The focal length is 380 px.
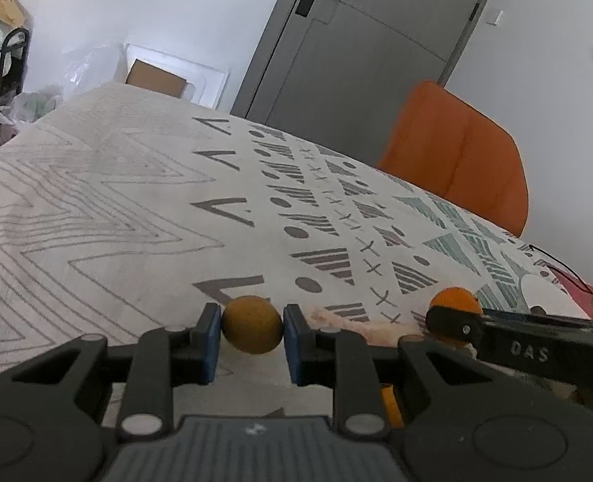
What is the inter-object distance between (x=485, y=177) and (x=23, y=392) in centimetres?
97.4

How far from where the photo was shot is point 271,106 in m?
1.623

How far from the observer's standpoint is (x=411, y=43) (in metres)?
1.538

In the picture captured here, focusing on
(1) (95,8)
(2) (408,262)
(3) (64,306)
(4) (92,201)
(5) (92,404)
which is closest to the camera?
(5) (92,404)

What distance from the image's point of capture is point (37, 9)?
3.734ft

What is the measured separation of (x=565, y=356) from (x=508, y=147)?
0.884 meters

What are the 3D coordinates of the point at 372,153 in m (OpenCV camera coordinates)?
(0.379, -0.425, 1.824)

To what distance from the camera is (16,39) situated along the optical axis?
3.603ft

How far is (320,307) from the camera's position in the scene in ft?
0.728

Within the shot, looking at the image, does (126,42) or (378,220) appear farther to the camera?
(126,42)

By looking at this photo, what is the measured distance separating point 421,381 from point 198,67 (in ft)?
5.372

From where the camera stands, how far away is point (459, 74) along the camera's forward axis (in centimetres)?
158.3

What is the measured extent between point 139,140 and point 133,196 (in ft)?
0.295

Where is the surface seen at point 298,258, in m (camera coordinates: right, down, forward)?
(0.001, 0.011, 0.255)

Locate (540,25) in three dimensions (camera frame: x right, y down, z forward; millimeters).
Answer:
(1015, -834, 1116)

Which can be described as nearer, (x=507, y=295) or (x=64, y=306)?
(x=64, y=306)

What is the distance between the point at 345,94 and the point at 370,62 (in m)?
0.194

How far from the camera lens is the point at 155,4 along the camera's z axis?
1273 millimetres

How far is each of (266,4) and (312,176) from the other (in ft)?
4.384

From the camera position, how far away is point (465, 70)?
154.7 cm

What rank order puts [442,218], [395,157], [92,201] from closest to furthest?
[92,201] < [442,218] < [395,157]

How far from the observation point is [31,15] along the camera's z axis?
114.6 centimetres

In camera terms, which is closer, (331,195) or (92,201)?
(92,201)
